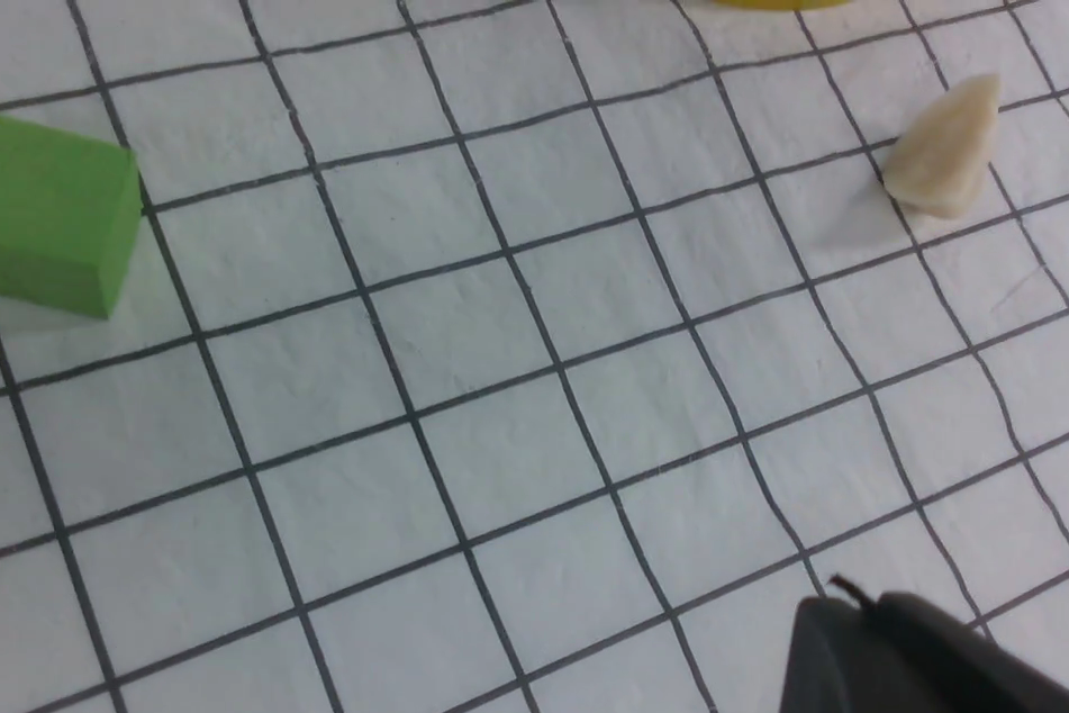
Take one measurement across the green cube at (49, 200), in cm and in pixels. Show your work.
True size ≈ 4.4 cm
Opposite edges: (25, 299), (67, 132)
Apparent size = √((67 − 25)² + (299 − 132)²) = 172 px
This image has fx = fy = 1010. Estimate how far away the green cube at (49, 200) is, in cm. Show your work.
Distance = focal length × true size ÷ apparent size = 1010 × 4.4 ÷ 172 = 25.8 cm
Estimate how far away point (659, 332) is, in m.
0.31
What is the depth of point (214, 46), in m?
0.30
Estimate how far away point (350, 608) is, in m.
0.27
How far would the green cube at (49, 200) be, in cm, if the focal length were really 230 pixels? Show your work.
Distance = focal length × true size ÷ apparent size = 230 × 4.4 ÷ 172 = 5.9 cm
